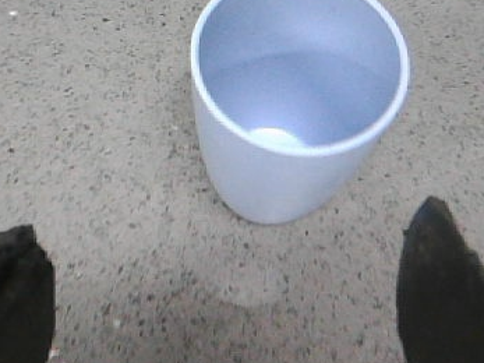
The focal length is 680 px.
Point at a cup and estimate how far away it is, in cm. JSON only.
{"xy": [301, 56], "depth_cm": 29.9}
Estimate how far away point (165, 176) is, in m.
0.332
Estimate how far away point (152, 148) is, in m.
0.338
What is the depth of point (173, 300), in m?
0.304
